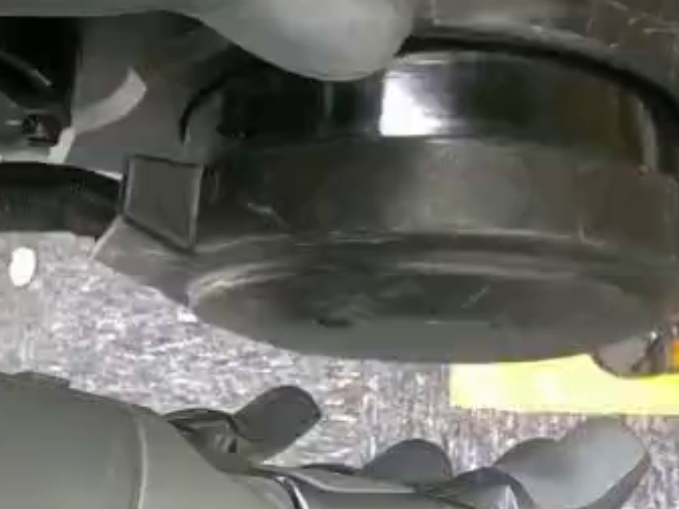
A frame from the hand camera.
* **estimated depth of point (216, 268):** 15.9 centimetres
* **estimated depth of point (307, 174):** 14.4 centimetres
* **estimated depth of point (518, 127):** 14.5 centimetres
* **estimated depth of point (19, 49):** 14.9 centimetres
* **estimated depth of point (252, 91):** 15.9 centimetres
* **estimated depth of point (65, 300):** 105.1 centimetres
